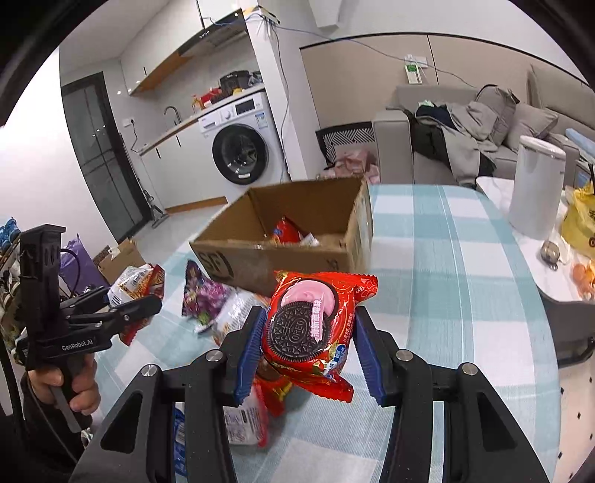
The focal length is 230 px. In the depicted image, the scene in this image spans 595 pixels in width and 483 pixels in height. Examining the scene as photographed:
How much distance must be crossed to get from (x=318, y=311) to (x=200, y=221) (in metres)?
2.088

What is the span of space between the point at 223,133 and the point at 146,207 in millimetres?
1555

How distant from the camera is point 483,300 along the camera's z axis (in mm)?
205

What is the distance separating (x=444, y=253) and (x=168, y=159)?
2494 millimetres

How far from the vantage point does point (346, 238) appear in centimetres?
18.3

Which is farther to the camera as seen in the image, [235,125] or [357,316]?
[235,125]

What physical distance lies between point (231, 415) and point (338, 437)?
3.56 inches

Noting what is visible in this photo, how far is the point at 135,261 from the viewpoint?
1.210 meters

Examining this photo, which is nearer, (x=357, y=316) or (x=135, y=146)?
(x=357, y=316)

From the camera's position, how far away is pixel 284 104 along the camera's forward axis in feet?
4.059

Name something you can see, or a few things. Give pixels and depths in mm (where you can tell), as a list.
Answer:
- yellow bag [580, 219]
- box [283, 256]: 204 mm
- purple bag [205, 294]: 265 mm
- white cylindrical container [536, 193]
- red Oreo packet [312, 327]: 98 mm

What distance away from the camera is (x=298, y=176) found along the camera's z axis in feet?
5.169

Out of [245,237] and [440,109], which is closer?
[245,237]

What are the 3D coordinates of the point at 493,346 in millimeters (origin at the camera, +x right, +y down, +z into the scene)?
(185, 90, 160)

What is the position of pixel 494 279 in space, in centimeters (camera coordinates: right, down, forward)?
(23.6, 2.8, 22.0)

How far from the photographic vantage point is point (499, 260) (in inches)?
9.37

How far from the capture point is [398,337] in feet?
0.684

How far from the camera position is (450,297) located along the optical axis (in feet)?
0.737
